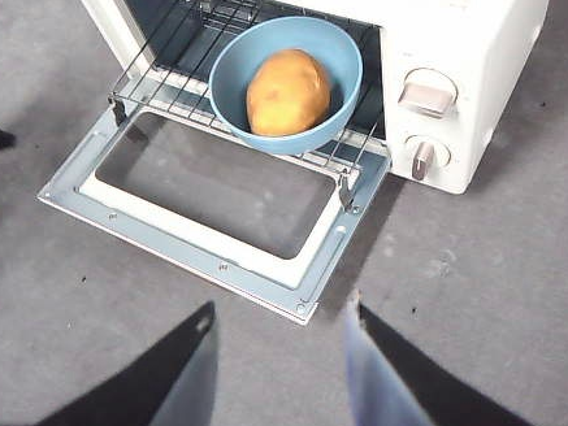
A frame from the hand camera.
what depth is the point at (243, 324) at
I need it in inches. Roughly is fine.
20 in
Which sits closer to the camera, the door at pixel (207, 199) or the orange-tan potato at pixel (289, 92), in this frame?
the orange-tan potato
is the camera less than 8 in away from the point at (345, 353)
no
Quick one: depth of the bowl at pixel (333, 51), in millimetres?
463 mm
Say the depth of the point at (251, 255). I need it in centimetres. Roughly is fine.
51 cm
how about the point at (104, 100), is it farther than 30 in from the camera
no
